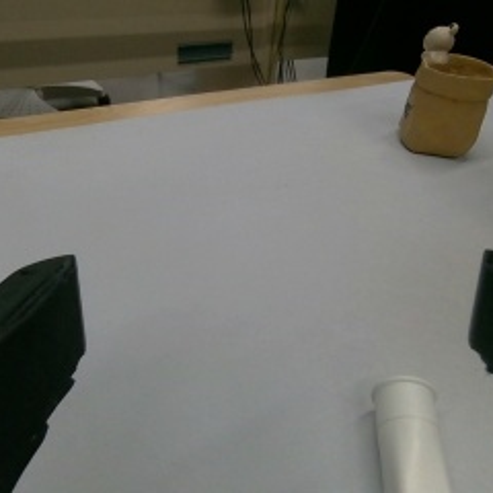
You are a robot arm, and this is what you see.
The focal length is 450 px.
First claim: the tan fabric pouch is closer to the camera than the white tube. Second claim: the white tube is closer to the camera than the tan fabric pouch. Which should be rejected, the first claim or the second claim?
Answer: the first claim
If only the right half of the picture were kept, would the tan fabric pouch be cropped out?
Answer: no
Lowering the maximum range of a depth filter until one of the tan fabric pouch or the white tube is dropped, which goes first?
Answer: the tan fabric pouch
